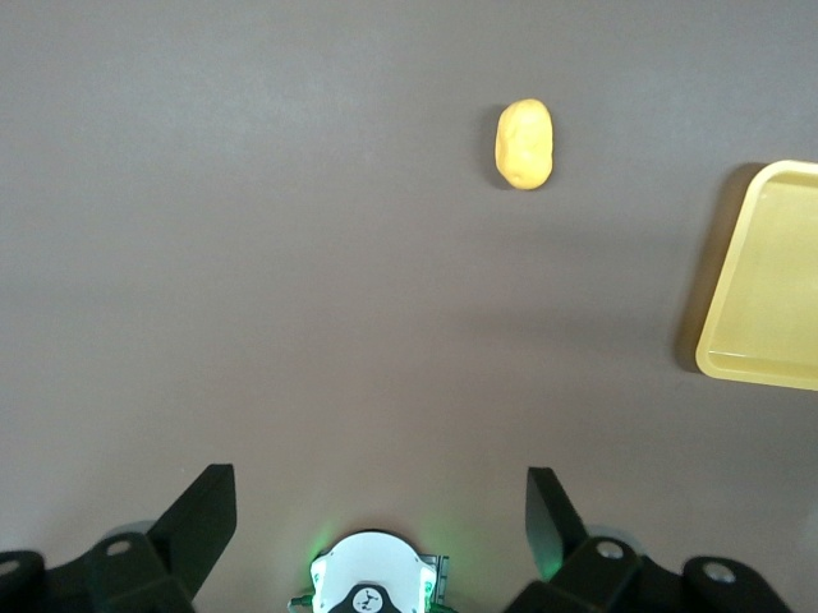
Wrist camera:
How far would the fingers have to move in a straight line to touch the potato located at <525, 144>, in cm?
=> Something like 44.2cm.
